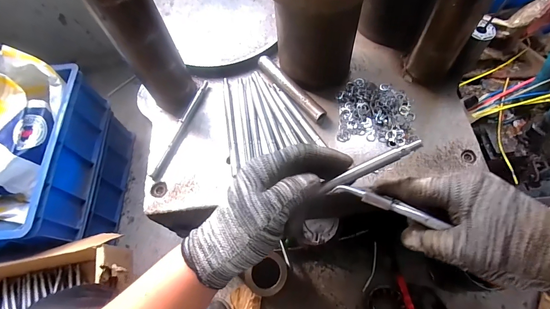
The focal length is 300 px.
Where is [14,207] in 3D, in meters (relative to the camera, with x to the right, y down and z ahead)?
(-0.555, 0.113, 0.690)

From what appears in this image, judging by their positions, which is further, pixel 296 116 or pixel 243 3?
pixel 243 3

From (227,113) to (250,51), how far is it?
0.358 feet

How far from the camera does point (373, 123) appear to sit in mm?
430

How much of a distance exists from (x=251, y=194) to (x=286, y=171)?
3.9cm

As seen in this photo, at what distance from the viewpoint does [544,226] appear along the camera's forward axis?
210 millimetres

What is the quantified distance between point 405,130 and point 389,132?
24 mm

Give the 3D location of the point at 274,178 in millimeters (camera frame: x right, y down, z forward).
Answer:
(0, 21, 268)

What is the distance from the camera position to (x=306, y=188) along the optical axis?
26.4 cm

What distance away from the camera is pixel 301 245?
75.8 centimetres

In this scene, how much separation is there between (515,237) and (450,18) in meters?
0.276

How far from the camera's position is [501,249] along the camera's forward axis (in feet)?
0.705

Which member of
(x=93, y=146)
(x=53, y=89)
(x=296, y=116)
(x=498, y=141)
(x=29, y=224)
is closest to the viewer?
(x=296, y=116)

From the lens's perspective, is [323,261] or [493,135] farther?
[323,261]

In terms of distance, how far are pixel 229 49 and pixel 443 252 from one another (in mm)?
404

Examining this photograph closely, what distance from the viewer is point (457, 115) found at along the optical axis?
1.405ft

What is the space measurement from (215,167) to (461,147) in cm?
34.0

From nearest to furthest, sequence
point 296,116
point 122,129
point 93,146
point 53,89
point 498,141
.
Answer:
1. point 296,116
2. point 498,141
3. point 53,89
4. point 93,146
5. point 122,129

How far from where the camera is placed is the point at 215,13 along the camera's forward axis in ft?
1.731

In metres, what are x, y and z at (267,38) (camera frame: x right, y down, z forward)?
(-0.011, -0.190, 0.491)

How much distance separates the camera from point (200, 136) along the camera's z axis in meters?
0.446

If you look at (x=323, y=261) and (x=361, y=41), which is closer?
(x=361, y=41)

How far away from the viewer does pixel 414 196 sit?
268 millimetres
